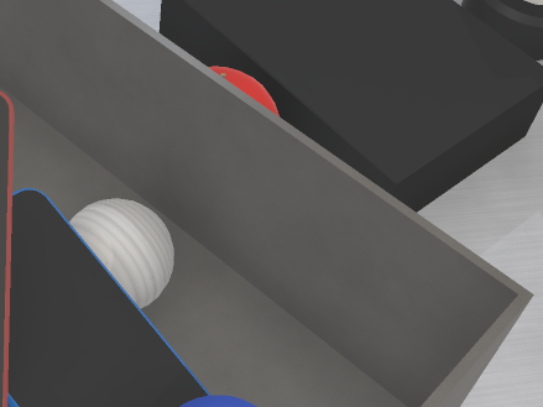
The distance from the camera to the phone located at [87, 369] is 40.9 cm.
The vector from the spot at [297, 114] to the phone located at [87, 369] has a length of 19.8 cm.
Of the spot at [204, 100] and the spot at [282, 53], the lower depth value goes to the spot at [204, 100].
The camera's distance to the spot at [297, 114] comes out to 54.0 cm.
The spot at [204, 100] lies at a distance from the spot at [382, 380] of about 16.1 cm.
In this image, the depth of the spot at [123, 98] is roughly 49.3 cm.
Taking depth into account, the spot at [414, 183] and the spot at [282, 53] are 10.3 cm apart.
